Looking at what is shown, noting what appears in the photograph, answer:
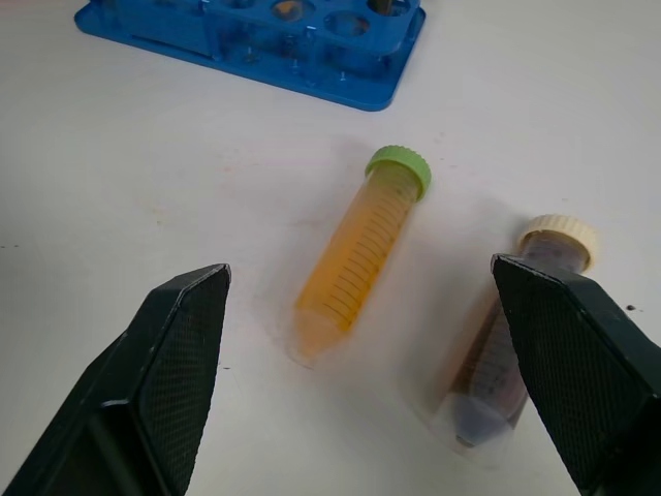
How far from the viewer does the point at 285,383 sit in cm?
18.2

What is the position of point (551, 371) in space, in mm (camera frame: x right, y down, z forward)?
(42, 23, 76)

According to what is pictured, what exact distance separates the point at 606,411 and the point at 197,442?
69 mm

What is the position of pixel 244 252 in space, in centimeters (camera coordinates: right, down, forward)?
(-4.3, 0.2, 21.8)

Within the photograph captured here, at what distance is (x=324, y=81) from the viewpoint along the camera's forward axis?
272 mm

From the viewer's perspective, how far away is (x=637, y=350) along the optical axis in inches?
2.40

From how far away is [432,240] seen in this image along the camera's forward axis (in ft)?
0.736

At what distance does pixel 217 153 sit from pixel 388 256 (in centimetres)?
12.3

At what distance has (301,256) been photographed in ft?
0.713

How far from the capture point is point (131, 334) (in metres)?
0.065

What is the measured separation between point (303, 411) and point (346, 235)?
0.083m

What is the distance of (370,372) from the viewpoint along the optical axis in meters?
0.186

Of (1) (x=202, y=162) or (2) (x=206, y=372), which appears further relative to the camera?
(1) (x=202, y=162)

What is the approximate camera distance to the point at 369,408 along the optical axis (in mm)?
178

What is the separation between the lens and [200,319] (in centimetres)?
8.0

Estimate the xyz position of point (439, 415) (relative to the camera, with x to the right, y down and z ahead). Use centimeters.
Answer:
(4.9, 7.3, 17.6)

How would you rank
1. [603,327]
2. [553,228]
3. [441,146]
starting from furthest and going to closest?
[441,146] > [553,228] > [603,327]

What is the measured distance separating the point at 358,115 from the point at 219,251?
0.430ft

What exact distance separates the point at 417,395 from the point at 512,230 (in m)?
0.110

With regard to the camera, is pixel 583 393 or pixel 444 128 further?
pixel 444 128

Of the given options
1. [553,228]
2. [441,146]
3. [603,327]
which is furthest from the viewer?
[441,146]

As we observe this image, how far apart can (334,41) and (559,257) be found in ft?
0.587
